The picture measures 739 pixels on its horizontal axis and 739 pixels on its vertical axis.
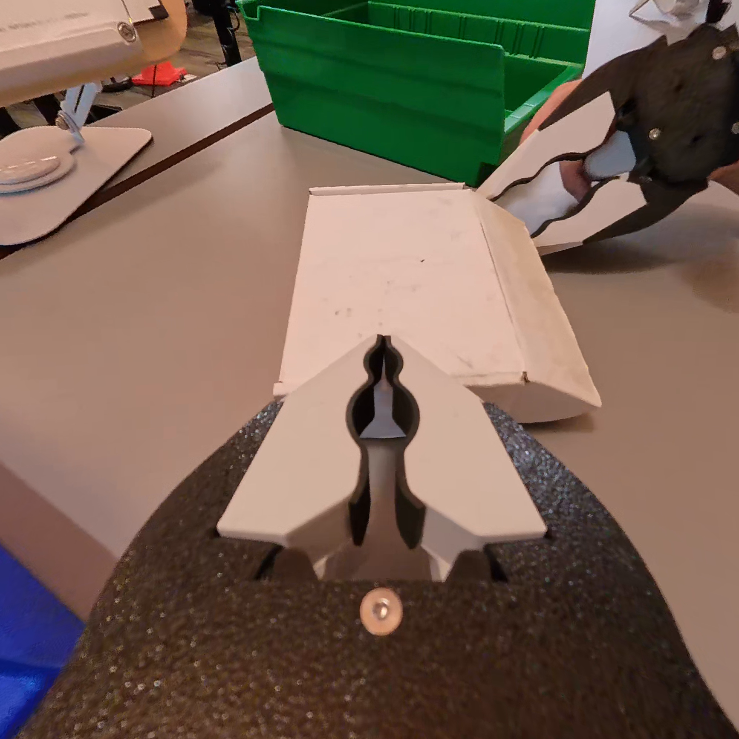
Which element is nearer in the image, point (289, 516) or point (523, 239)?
point (289, 516)

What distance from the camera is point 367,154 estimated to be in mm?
376

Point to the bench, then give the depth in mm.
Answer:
(152,321), 243 mm

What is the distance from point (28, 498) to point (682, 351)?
0.371 metres

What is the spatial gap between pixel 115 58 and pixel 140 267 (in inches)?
6.52

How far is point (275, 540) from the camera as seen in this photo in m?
0.064

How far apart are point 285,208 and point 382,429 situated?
0.245 meters

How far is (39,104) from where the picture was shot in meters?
1.456

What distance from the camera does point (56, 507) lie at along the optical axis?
172mm

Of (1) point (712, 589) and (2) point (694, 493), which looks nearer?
(1) point (712, 589)

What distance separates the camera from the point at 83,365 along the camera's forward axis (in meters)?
0.223

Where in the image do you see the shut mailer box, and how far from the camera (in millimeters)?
(399,276), 177 millimeters

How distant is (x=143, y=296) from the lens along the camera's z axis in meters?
0.258

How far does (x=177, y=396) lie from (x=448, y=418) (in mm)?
176

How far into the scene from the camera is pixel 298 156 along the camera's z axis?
0.379 m

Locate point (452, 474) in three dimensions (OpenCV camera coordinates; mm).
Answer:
(19, 24, 75)

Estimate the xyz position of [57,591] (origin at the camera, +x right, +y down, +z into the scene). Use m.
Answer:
(-0.132, 0.095, 0.151)

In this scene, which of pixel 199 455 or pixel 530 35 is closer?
pixel 199 455

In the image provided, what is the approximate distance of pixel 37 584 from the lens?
0.147 metres
